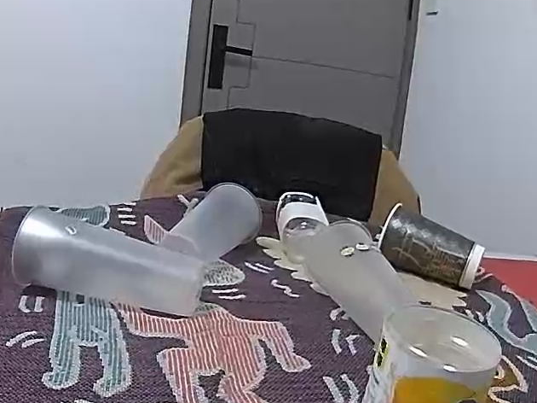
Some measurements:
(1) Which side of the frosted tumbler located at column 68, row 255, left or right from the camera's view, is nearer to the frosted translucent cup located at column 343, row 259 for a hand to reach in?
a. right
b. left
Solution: a. right
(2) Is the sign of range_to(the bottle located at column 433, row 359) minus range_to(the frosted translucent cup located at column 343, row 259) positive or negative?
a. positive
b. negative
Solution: b. negative
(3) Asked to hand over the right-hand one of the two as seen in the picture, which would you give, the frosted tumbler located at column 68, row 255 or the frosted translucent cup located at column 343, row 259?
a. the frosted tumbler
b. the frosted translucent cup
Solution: b. the frosted translucent cup
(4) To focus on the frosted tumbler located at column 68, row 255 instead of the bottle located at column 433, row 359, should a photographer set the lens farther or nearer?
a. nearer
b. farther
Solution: b. farther
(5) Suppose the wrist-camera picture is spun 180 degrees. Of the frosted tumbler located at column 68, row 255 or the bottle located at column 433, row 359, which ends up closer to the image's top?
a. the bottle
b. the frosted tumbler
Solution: a. the bottle
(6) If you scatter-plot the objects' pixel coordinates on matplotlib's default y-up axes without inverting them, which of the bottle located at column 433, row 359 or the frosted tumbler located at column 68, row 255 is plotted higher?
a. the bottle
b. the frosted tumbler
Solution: a. the bottle
